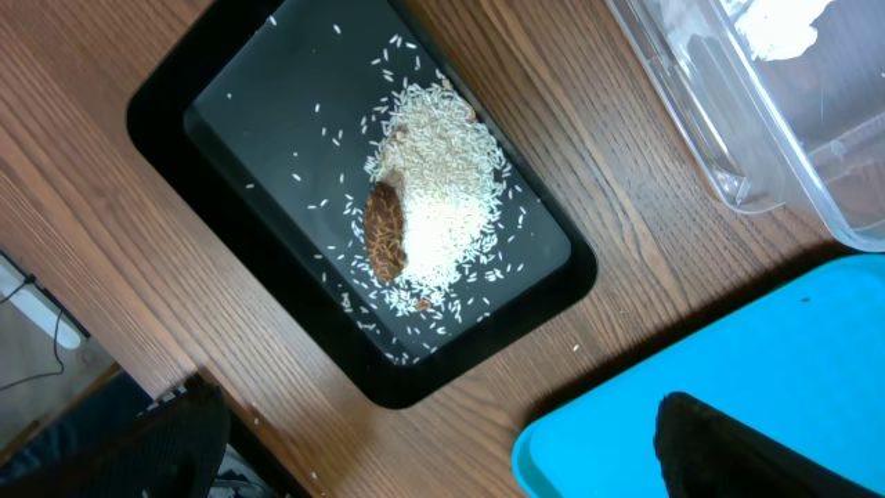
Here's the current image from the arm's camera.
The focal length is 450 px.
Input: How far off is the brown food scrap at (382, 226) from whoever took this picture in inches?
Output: 11.5 inches.
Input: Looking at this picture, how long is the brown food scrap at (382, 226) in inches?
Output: 2.7 inches.
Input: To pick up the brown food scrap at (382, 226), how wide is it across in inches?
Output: 1.0 inches.
